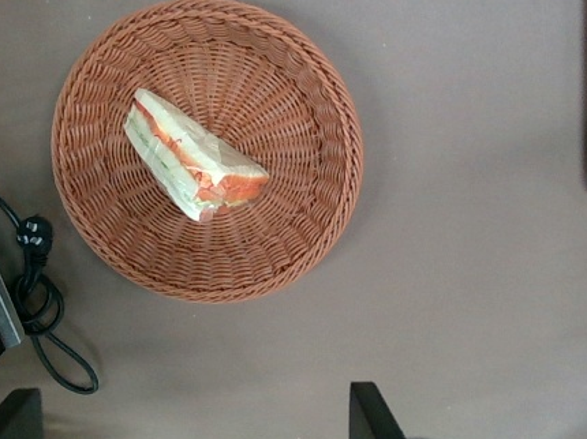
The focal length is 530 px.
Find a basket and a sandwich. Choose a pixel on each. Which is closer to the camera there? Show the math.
Basket: at (295, 72), depth ≈ 49.8 cm
Sandwich: at (193, 154), depth ≈ 44.5 cm
Compare the depths: 44.5 < 49.8
Closer to the camera: sandwich
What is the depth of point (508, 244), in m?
0.576
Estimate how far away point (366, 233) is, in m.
0.575
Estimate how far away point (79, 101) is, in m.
0.493
